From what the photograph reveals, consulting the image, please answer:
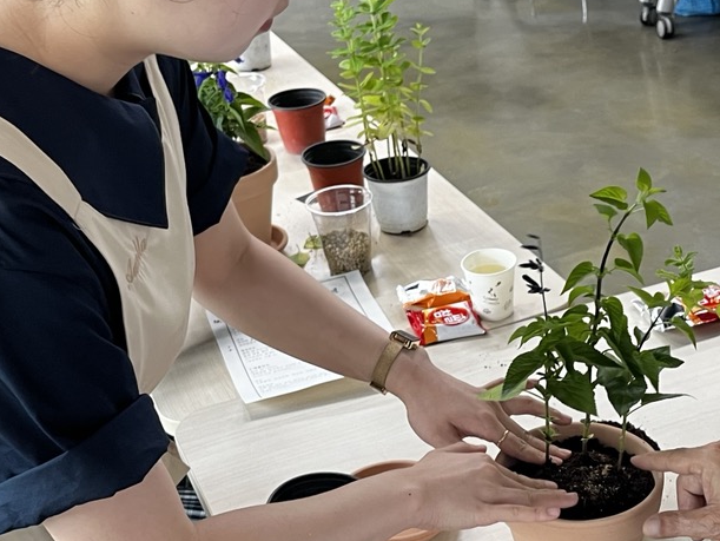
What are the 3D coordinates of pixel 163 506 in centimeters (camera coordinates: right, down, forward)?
(-17, 21, 105)

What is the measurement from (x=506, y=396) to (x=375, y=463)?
0.31 meters

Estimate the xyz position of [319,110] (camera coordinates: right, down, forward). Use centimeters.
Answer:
(-8, -34, 250)

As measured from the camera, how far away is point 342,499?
1139 millimetres

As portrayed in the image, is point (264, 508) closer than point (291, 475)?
Yes

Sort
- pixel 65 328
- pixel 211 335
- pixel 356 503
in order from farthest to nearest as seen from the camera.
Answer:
pixel 211 335 → pixel 356 503 → pixel 65 328

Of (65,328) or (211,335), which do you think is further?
(211,335)

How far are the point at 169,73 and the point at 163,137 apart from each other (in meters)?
0.20

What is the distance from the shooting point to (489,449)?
1.43 metres

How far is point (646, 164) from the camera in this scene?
445cm

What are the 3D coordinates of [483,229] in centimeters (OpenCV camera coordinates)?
(24, -8, 221)

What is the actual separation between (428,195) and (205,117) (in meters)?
0.90

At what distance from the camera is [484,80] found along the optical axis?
17.7 feet

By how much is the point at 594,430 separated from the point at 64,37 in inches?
26.6

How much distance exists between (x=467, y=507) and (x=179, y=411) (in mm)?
702

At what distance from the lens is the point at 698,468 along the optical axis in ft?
4.08

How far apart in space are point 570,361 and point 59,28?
22.7 inches

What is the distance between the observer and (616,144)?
462 cm

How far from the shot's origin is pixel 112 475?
98 cm

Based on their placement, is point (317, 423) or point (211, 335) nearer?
point (317, 423)

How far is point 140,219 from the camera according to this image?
1133 millimetres

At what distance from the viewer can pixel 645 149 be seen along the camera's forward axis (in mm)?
4548

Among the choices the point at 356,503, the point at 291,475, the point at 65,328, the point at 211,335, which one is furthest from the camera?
the point at 211,335
